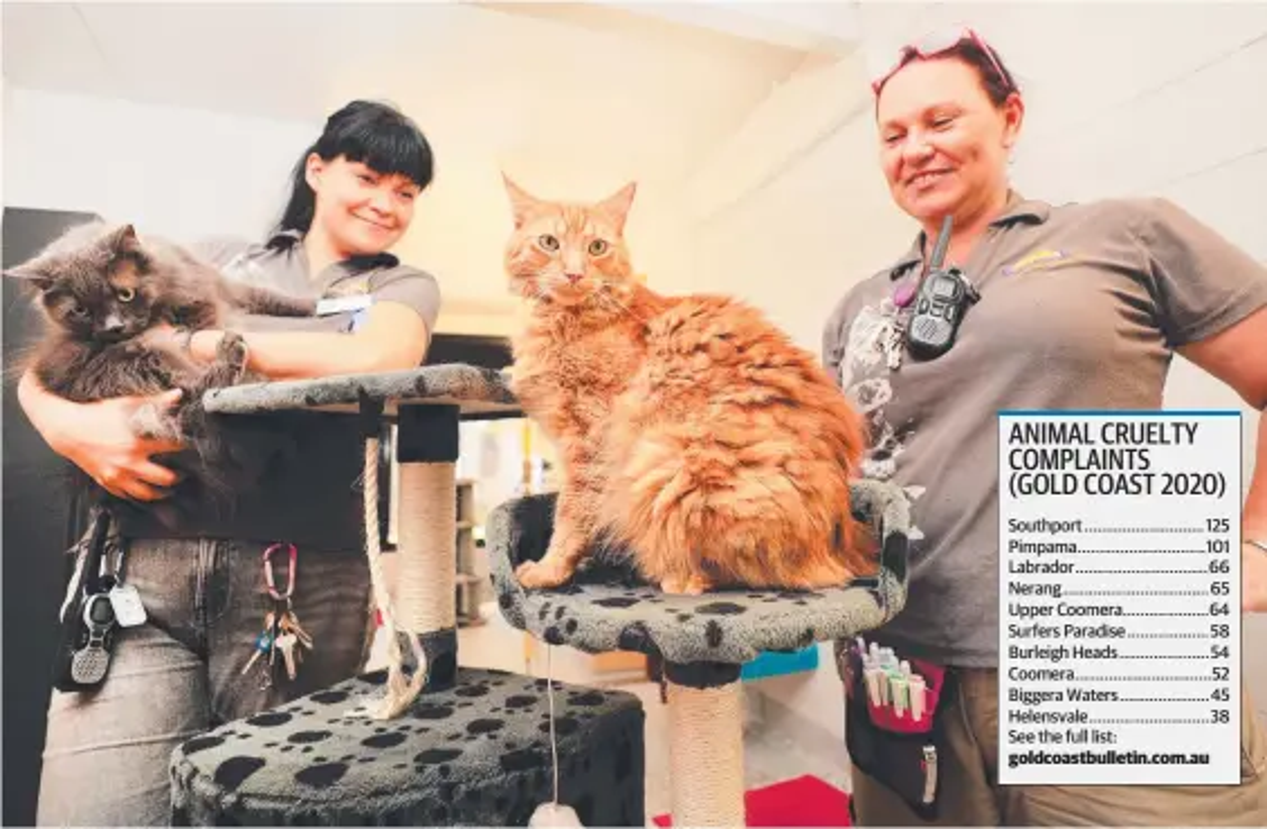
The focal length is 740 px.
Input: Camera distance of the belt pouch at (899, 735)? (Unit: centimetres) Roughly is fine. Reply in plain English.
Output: 86 centimeters or so.
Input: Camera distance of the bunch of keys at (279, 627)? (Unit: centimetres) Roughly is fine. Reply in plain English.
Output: 99 centimeters or so.
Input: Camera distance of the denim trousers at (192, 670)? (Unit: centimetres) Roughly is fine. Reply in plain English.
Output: 96 centimeters or so.
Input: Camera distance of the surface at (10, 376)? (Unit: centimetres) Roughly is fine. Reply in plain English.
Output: 107 centimeters or so.
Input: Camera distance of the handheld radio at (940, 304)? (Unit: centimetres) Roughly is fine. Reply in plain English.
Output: 86 centimeters or so.
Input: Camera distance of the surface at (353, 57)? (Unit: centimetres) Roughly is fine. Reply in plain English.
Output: 110 centimeters or so.
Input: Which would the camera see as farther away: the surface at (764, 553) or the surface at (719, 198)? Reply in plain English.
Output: the surface at (719, 198)
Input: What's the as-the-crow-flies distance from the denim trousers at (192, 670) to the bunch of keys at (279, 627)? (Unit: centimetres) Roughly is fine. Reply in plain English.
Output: Close to 12 centimeters.
